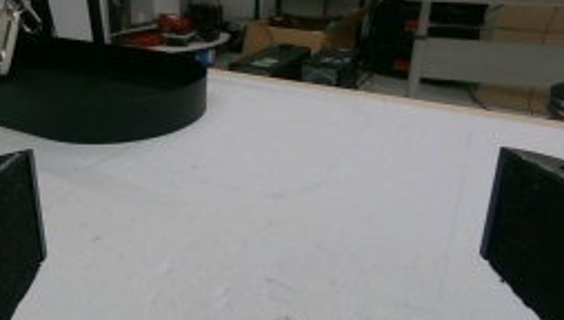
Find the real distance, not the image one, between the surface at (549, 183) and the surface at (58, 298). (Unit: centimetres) 16.9 cm
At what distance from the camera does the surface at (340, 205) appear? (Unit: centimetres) 26.2 cm
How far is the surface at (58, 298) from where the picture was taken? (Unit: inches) 7.1 in
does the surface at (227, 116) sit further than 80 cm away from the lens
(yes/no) no
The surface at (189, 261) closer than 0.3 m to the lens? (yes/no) yes
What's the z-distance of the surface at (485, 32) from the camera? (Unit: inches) 93.6 in
